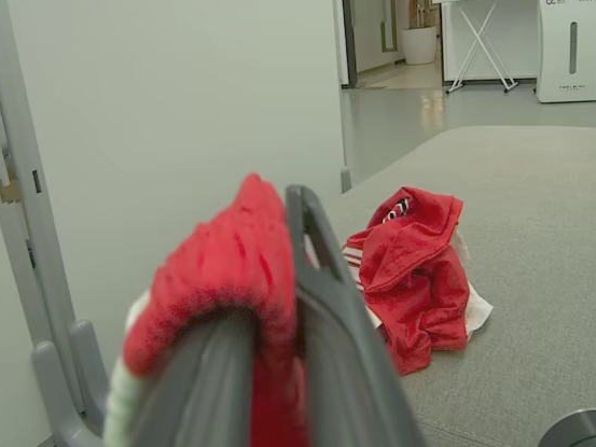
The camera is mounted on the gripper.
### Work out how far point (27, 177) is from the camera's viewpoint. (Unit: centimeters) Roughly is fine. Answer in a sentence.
The camera is separated from point (27, 177) by 75 centimeters.

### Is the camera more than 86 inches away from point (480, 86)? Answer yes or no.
yes

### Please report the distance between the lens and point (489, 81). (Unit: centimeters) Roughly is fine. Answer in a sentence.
Measured from the camera, point (489, 81) is 386 centimeters away.

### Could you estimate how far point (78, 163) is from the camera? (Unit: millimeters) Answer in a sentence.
Measured from the camera, point (78, 163) is 814 millimeters away.

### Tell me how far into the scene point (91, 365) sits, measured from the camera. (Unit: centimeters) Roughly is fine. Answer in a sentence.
Along the camera's viewing axis, point (91, 365) is 87 centimeters out.

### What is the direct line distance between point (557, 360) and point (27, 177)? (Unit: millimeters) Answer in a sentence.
A straight line from point (557, 360) to point (27, 177) would be 706 millimeters long.

